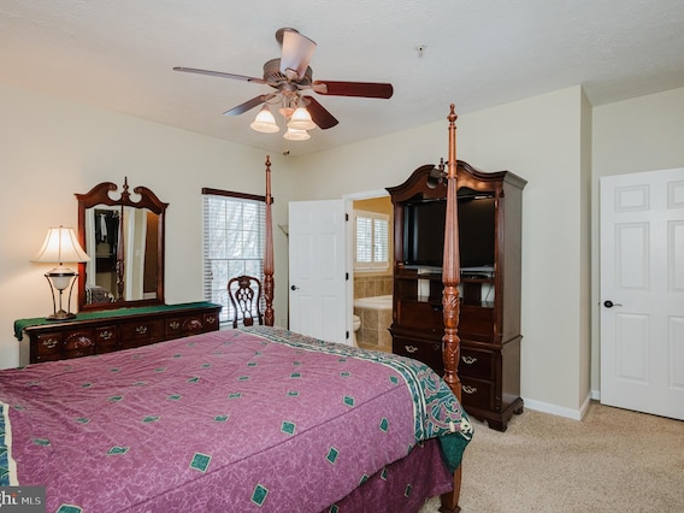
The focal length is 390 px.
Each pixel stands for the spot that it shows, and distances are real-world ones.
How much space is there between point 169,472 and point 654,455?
3084 mm

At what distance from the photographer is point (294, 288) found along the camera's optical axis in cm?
489

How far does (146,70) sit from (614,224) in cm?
410

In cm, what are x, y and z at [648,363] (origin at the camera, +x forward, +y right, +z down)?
(329, 262, 91)

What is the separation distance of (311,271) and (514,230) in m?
2.41

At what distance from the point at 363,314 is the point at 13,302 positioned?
3917 millimetres

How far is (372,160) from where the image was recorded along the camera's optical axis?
15.2 ft

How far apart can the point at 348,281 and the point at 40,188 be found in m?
3.08

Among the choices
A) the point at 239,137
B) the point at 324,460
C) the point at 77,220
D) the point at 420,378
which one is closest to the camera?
the point at 324,460

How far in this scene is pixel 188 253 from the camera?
173 inches

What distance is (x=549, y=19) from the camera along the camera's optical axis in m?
2.30

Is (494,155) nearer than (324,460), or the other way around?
(324,460)

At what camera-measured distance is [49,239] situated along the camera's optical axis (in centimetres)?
320

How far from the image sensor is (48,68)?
2.93 metres

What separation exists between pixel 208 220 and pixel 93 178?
1210mm

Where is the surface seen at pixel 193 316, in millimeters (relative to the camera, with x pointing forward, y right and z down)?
(3885, -1467, 589)

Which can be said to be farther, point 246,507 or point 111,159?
point 111,159

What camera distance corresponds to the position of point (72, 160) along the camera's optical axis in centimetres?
357

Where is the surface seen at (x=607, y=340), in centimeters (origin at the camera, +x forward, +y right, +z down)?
(350, 240, 76)

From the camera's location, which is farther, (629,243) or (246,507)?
(629,243)

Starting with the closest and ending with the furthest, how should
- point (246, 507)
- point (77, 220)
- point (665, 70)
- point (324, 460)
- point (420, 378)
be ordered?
point (246, 507) → point (324, 460) → point (420, 378) → point (665, 70) → point (77, 220)

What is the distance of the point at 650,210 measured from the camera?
3285mm

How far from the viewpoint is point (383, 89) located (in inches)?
88.3
